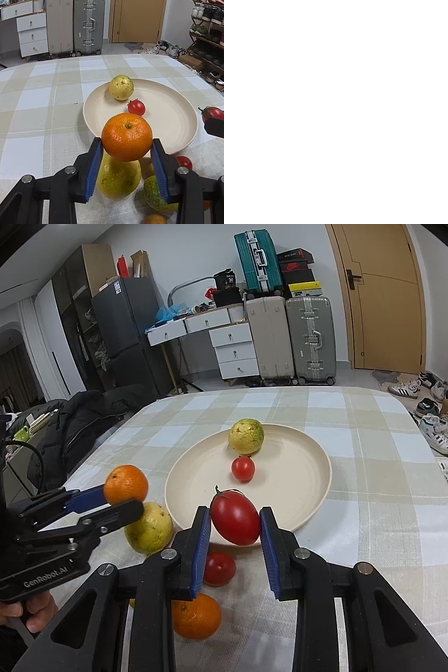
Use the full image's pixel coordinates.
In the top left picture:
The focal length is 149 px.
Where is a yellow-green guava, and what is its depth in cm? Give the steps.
Location: (121, 87)
Edge pixels: (112, 97), (130, 78)
Size in the image = sqrt((130 - 112)**2 + (97 - 78)**2) = 26 px
Real size ~ 4.8 cm
Distance from the camera = focal length * real size / size in the image = 149 * 4.8 / 26 = 27.5 cm
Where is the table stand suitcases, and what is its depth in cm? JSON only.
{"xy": [75, 24], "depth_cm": 140.6}
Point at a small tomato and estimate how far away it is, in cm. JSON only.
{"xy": [136, 107], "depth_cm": 25.3}
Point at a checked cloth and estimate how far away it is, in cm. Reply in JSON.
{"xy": [33, 106], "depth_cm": 26.0}
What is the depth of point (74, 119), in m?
0.249
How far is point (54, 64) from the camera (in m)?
0.420
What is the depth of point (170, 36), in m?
2.282
